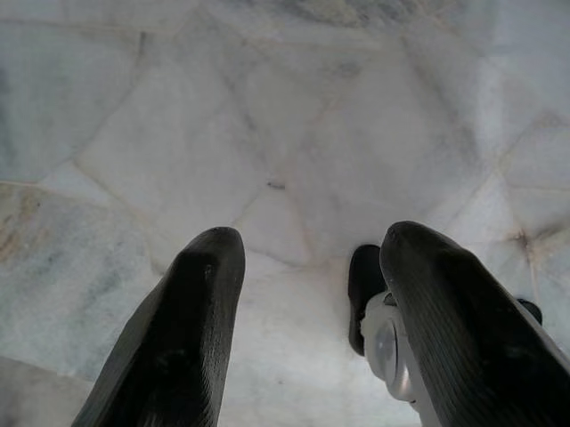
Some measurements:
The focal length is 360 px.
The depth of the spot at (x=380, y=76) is 0.666 meters.
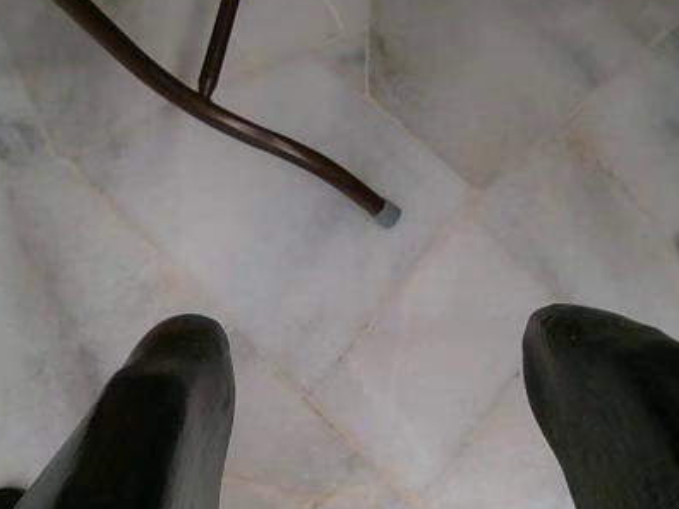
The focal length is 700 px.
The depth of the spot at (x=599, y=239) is 0.757 meters.
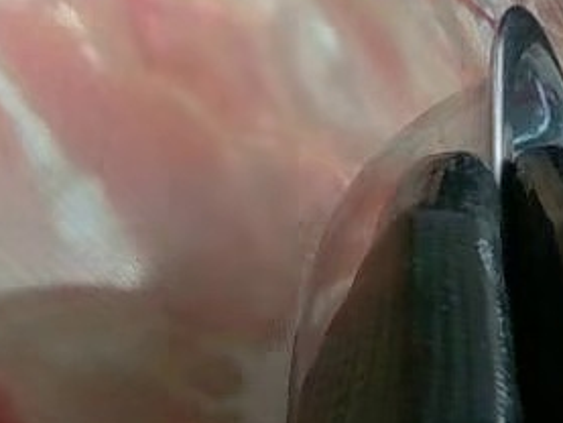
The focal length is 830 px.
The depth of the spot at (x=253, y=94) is 0.243 meters.
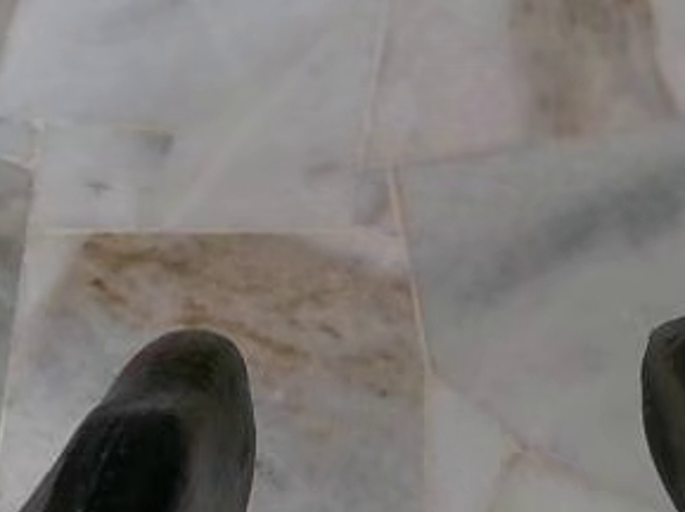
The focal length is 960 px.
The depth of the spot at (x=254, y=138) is 0.783 meters.
